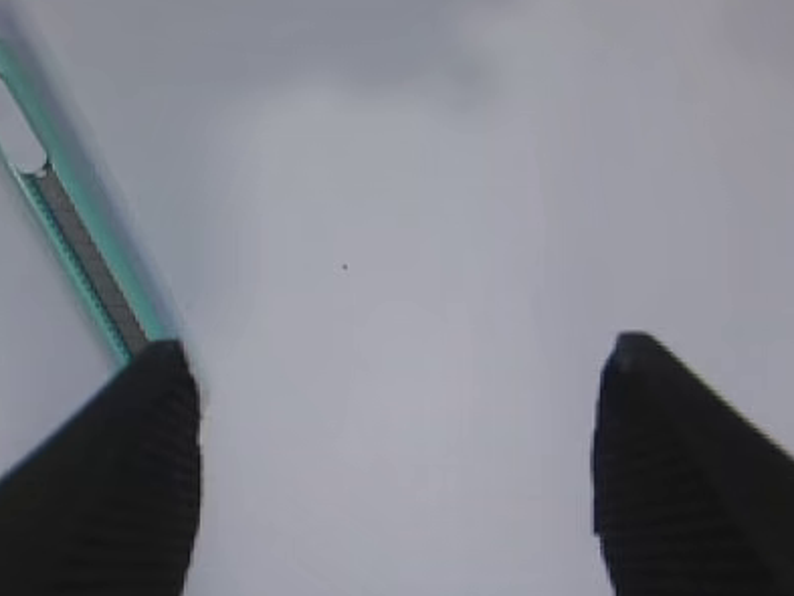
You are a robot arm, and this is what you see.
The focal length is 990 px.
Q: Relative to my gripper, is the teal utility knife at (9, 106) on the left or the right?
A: left
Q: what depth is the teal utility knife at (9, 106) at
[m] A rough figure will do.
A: 0.26
